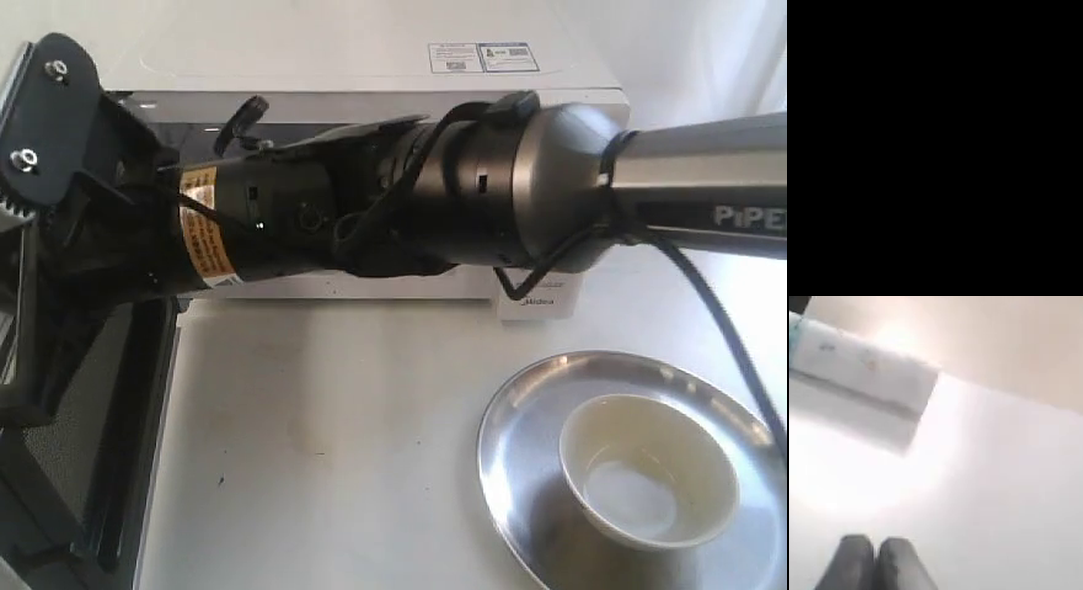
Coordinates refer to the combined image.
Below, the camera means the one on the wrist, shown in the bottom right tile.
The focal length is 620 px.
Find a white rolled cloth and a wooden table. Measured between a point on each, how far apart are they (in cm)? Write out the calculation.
White rolled cloth: pixel (842, 357), depth ≈ 76.2 cm
Wooden table: pixel (1004, 306), depth ≈ 133.7 cm
Offset across the image ≈ 35.7 cm
Depth offset = 133.7 − 76.2 = 57.5 cm
Distance = √(offset across the image² + depth offset²) = √(35.7² + 57.5²) = 67.7 cm
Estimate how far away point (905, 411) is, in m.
0.798
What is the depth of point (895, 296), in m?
1.162
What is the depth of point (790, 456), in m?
0.637
